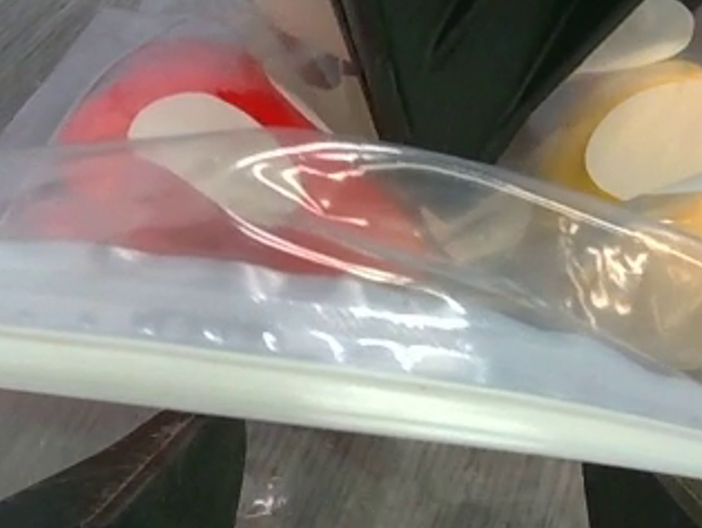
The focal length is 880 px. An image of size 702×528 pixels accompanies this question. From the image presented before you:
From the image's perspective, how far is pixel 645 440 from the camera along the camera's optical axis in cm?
9.4

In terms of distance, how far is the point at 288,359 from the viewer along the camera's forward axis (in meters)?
0.092

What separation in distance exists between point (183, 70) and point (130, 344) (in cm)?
8.5

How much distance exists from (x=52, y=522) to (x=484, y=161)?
106mm

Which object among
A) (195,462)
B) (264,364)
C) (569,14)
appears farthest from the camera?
(569,14)

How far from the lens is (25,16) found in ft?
0.834

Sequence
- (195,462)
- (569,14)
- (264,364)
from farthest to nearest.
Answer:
1. (569,14)
2. (195,462)
3. (264,364)

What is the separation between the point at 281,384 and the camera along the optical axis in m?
0.091

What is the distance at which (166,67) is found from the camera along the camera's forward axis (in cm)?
16.4

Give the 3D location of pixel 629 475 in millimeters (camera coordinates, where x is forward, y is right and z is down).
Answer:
(113, 37, 28)

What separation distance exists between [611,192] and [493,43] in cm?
3.3

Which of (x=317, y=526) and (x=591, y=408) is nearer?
(x=591, y=408)

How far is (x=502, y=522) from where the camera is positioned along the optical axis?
0.169 meters

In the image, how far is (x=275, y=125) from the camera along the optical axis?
15.1 cm

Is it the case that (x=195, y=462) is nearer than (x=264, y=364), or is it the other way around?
(x=264, y=364)

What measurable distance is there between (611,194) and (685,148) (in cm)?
1.7

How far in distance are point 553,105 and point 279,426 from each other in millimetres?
84

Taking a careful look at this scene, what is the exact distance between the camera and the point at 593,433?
0.093 metres

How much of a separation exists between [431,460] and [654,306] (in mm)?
57

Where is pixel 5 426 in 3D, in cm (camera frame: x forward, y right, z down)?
(17.7, -6.8, 3.2)

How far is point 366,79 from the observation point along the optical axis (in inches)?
6.15

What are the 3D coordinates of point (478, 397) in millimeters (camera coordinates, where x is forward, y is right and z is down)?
(92, 14, 14)
